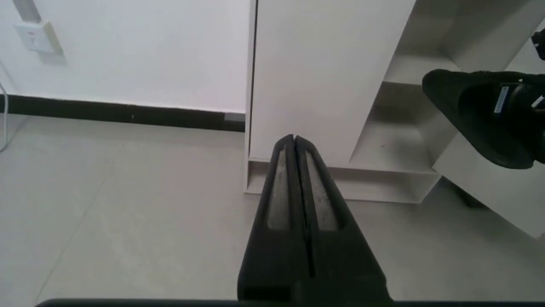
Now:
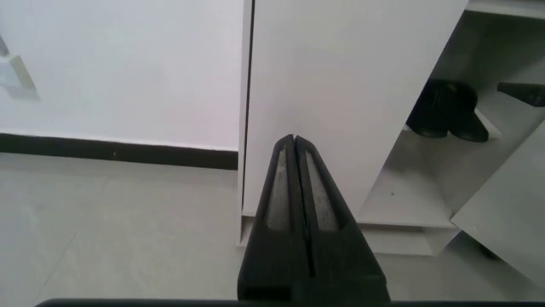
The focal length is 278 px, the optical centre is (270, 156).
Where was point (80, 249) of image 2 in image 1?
[108, 193]
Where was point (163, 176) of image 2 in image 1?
[176, 137]
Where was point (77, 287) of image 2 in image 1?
[108, 222]
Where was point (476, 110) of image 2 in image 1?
[452, 67]
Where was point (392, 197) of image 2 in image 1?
[380, 147]
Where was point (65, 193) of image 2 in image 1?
[90, 149]
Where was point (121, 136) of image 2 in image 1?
[138, 99]
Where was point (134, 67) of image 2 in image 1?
[152, 34]
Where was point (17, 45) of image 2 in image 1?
[49, 13]
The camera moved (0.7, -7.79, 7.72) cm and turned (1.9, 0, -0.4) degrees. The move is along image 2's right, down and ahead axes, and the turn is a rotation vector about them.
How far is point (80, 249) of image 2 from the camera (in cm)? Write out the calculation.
Match in image 1: (108, 193)
Lens distortion: small
Corrected for the turn = (108, 193) rotated by (-1.9, 0, 0.4) degrees = (107, 201)
Parallax in y = 201 - 249 = -48 px
Pixels from centre = 201 - 156 = 45 px
Depth = (focal length * move down - pixels from centre * move ahead) / parallax = (278 * (-7.79) - 45 * 7.72) / (-48) = (-2165.62 - 347.4) / (-48) = -2513.02 / (-48) = 52.4 cm
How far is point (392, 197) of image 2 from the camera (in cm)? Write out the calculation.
Match in image 1: (380, 147)
Lens distortion: small
Corrected for the turn = (380, 147) rotated by (-1.9, 0, 0.4) degrees = (380, 157)
Parallax in y = 157 - 197 = -40 px
Pixels from centre = 157 - 156 = 1 px
Depth = (focal length * move down - pixels from centre * move ahead) / parallax = (278 * (-7.79) - 1 * 7.72) / (-40) = (-2165.62 - 7.72) / (-40) = -2173.34 / (-40) = 54.3 cm
